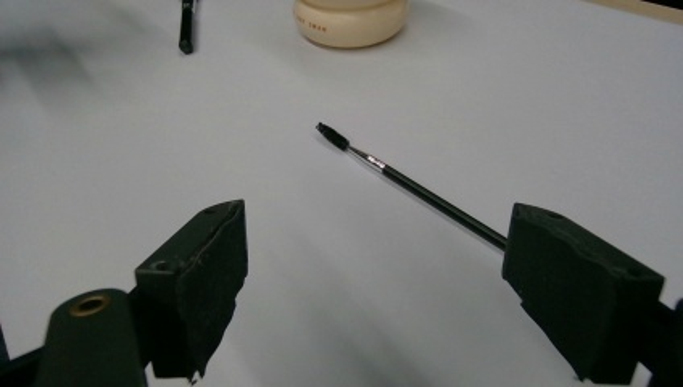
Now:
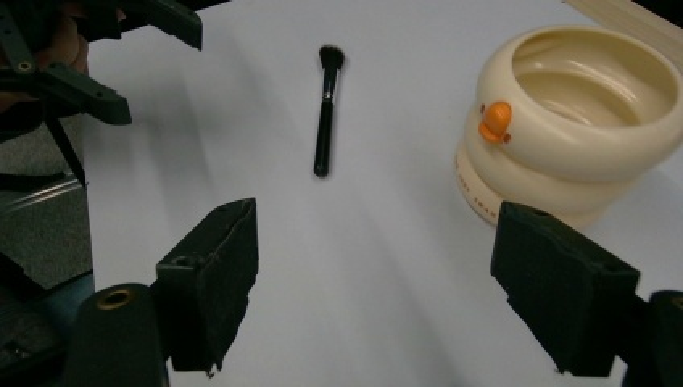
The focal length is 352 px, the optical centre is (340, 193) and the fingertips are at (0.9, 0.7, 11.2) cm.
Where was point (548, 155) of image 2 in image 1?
out of view
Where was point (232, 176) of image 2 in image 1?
[114, 75]
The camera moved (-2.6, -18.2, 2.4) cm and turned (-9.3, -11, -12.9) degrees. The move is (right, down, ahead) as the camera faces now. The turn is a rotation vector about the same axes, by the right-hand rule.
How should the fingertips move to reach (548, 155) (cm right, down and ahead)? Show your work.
In image 1: out of view, so can't triangulate
Depth by eye: about 16.8 cm
Right of the camera = (x - centre x) * depth / focal length = (548 - 340) * 16.8 / 352 = 9.9 cm
Down from the camera = (y - centre y) * depth / focal length = (155 - 193) * 16.8 / 352 = -1.8 cm
From the fingertips = (right, down, depth) - fingertips = (9.9, -1.8, 16.8) - (0.9, 0.7, 11.2) = (9.0, -2.5, 5.6) cm
Is that point where the fingertips would close? no
